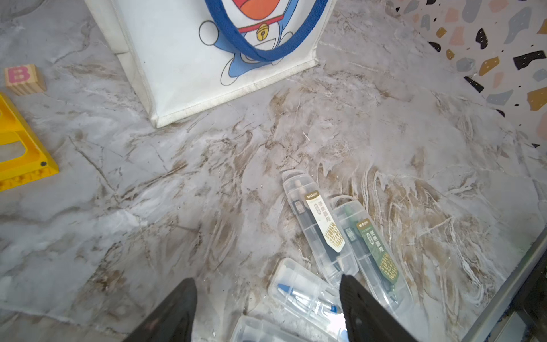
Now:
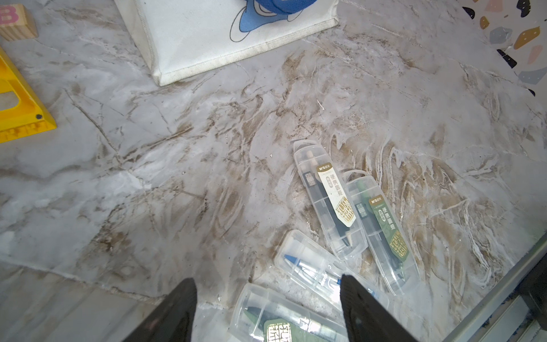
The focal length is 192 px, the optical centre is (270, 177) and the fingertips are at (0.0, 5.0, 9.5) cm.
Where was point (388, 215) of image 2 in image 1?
[376, 238]
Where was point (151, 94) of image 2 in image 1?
[148, 135]
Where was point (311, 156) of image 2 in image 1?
[299, 184]
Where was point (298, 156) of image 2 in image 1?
[287, 186]
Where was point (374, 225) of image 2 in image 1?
[363, 248]
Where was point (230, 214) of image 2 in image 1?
[224, 246]
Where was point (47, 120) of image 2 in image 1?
[51, 166]
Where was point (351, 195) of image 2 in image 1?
[340, 220]
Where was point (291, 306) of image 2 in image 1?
[286, 337]
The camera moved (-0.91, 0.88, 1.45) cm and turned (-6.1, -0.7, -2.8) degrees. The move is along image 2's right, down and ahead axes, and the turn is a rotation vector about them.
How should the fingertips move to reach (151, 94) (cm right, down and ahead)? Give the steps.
Match in image 1: (148, 135)
Lens distortion: small, but non-square pixels can throw off triangulation
Depth by eye ≈ 23.2 cm
Right of the camera ≈ -14.4 cm
Down from the camera ≈ -9.4 cm
From the fingertips = (right, down, depth) - fingertips = (-14.4, -9.4, 23.2) - (0.0, 5.0, 9.5) = (-14.4, -14.4, 13.7) cm
Would the fingertips close on that exact spot? no
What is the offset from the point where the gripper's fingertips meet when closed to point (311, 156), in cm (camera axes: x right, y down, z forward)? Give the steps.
Match in image 1: (299, 184)
Lens distortion: small
Corrected for the turn = (299, 184) rotated by (6.1, 0.7, 2.8) degrees = (302, 165)
Parallax in x = 302 - 311 = -9 px, too small to triangulate
Depth by eye ≈ 23.7 cm
Right of the camera = (x - centre x) · depth / focal length = (311 - 270) · 23.7 / 192 = 5.1 cm
Down from the camera = (y - centre y) · depth / focal length = (156 - 177) · 23.7 / 192 = -2.6 cm
From the fingertips = (right, down, depth) - fingertips = (5.1, -2.6, 23.7) - (0.0, 5.0, 9.5) = (5.1, -7.6, 14.2) cm
Would the fingertips close on that exact spot? no
